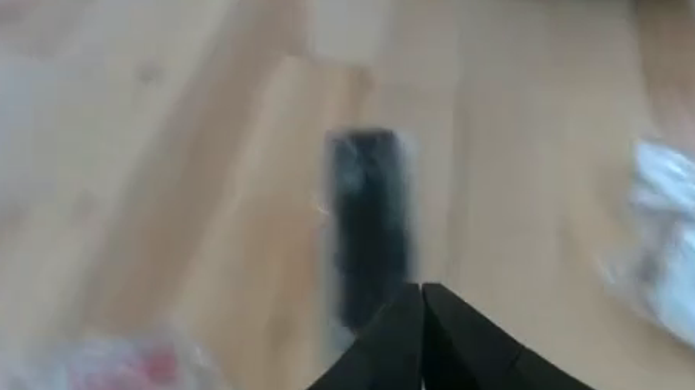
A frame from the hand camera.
Operator: Checking: how far is the point at (660, 195) from my camera right now? Round it. Tell me briefly.
Robot: The range from the camera to the point at (660, 195) is 19 centimetres.
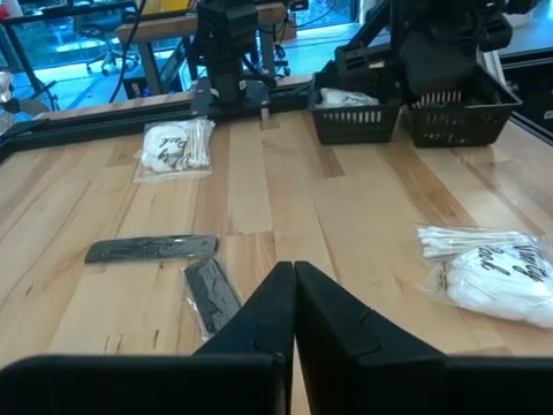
Operator: Checking: how far is the point at (452, 81) from my camera right now? Round it. Tell me briefly.
Robot: The range from the camera to the point at (452, 81) is 37 centimetres.
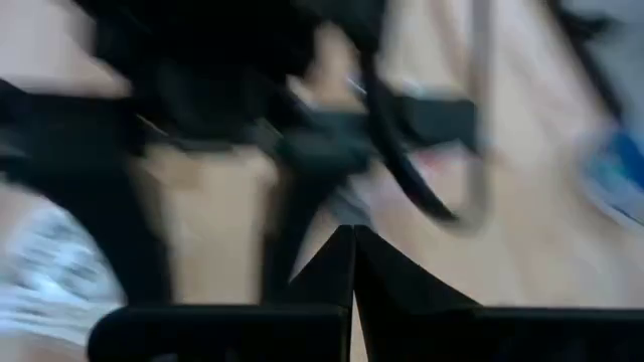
Operator: Checking: how far is the point at (295, 159) from my camera right now? Round it. Tell me briefly.
Robot: The range from the camera to the point at (295, 159) is 9 centimetres.
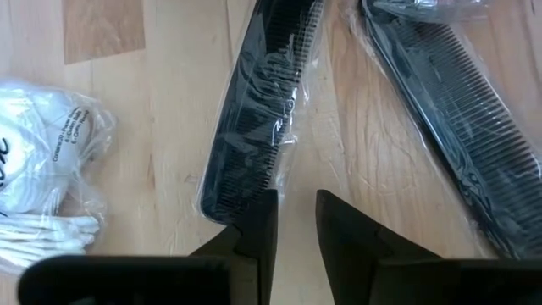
Operator: Checking: how far is the point at (141, 146) from my camera right now? Round it. Tell me briefly.
Robot: The range from the camera to the point at (141, 146) is 13 centimetres.
